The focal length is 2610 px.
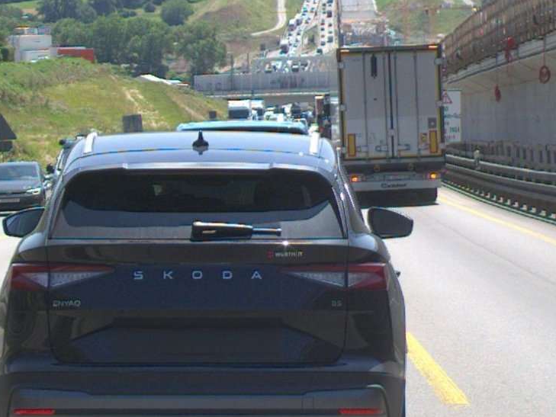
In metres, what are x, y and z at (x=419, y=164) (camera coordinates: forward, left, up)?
(64.55, -3.48, 1.08)

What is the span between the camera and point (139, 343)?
10.6m

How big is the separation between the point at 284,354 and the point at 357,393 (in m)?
0.33

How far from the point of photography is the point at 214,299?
34.5ft

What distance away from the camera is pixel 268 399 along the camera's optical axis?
10517 millimetres

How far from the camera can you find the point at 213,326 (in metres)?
10.5

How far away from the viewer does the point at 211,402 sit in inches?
410

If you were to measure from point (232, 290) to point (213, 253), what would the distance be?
0.17 m

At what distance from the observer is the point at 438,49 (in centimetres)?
6436

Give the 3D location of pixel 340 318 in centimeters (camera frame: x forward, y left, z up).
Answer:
(1061, -26, -44)

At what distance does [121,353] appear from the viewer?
415 inches

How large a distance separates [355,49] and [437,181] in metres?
3.81

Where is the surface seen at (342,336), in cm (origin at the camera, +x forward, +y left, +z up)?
(1056, -26, -51)

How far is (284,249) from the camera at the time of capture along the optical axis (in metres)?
10.5

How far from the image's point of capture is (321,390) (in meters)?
10.5
